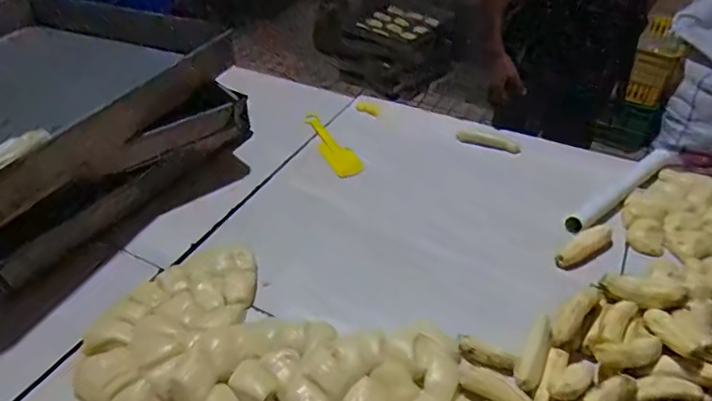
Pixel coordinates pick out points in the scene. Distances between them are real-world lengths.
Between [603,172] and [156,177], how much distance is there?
67.0 cm

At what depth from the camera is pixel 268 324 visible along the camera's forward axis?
553mm

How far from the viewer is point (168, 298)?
0.570m

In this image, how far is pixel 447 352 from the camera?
0.520m

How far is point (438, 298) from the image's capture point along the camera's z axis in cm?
73.0

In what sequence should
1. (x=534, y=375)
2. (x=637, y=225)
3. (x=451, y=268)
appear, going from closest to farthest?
(x=534, y=375) → (x=637, y=225) → (x=451, y=268)

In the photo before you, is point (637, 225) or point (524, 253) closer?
point (637, 225)

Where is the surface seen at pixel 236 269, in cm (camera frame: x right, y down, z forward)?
(-15.0, 8.6, 62.5)

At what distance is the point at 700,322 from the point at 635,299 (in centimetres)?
7.9

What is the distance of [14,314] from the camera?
696mm

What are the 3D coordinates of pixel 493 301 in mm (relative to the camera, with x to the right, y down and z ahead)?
(207, 151, 749)

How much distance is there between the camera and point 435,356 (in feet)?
1.685

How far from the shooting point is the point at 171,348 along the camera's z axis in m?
0.519

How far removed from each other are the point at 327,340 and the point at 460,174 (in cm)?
35.1

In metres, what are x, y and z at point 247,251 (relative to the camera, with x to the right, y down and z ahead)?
(-0.142, 0.066, 0.651)

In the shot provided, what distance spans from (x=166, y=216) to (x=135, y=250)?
6.2 cm

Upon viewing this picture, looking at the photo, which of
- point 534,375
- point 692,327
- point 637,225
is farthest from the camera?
point 637,225

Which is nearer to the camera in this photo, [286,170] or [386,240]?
[386,240]

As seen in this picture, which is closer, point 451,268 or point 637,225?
point 637,225

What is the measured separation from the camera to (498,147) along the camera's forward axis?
79.2 centimetres

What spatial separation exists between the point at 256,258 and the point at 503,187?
0.393 m

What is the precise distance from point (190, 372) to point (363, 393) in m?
0.174

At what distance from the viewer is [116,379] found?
0.499 metres
